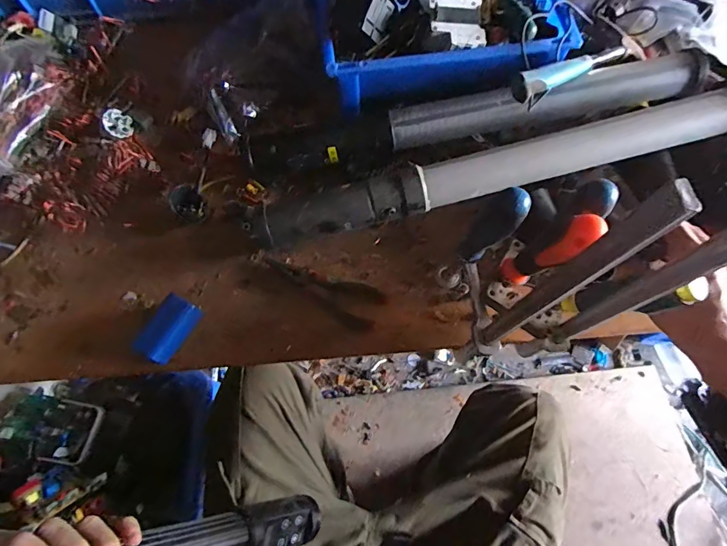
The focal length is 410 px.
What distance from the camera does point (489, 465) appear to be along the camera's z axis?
58.5 centimetres

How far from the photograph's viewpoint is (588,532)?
99.4cm

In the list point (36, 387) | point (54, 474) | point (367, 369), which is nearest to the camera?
point (54, 474)

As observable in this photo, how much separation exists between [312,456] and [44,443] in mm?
441

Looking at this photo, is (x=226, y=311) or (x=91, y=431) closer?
(x=226, y=311)

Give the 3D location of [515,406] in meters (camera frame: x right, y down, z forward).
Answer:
(0.238, 0.210, 0.646)

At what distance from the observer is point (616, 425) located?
1099mm

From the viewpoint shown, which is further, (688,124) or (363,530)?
(363,530)

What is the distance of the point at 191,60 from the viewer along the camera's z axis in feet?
1.786

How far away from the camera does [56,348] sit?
469mm

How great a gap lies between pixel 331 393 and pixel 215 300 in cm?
72.4

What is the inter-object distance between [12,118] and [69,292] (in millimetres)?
235

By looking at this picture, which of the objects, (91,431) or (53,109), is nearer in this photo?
(53,109)

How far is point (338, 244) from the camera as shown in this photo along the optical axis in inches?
20.18

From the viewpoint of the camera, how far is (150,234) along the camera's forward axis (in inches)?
20.63

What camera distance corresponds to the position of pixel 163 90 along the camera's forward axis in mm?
564

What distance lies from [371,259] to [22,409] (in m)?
0.654

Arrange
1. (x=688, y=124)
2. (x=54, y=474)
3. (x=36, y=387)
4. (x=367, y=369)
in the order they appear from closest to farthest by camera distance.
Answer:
(x=688, y=124), (x=54, y=474), (x=36, y=387), (x=367, y=369)

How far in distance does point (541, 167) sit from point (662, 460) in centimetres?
101.2

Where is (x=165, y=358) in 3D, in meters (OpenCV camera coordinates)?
(-0.214, 0.093, 0.444)

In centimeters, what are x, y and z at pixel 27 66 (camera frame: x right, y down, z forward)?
(-41.9, -25.8, 51.4)

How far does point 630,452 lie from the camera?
107.3cm

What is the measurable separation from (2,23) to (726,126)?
0.946m
